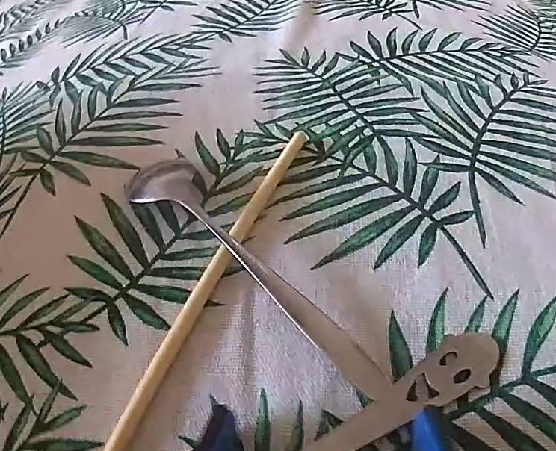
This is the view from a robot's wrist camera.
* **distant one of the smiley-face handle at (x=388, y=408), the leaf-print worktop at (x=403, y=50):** The leaf-print worktop
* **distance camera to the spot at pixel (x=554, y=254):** 15.1 cm
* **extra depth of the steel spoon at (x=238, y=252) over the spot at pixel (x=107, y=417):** 3.6 cm
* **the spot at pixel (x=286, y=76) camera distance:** 24.0 cm
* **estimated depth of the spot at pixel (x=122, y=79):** 25.7 cm
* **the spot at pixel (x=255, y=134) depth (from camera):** 20.8 cm
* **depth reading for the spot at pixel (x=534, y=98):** 21.9 cm
